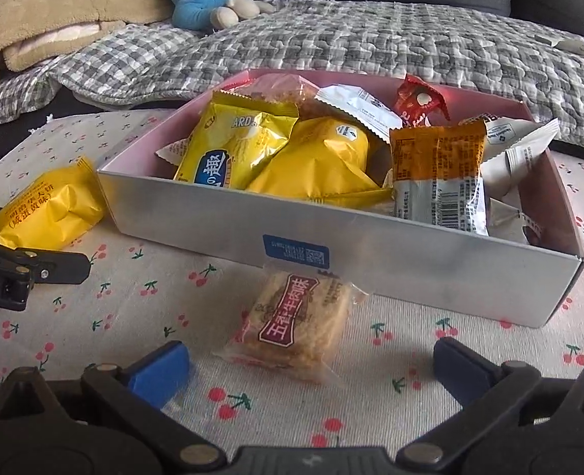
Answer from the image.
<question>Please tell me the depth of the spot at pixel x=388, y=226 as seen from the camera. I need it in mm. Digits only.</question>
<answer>148</answer>
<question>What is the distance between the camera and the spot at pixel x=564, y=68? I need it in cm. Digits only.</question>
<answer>28.2</answer>
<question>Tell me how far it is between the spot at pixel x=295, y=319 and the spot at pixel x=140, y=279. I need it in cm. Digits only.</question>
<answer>10.7</answer>
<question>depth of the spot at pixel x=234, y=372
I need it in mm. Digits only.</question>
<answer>148</answer>
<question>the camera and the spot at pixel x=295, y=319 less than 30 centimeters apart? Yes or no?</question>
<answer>yes</answer>
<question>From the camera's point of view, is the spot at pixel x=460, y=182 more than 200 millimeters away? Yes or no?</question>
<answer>no</answer>
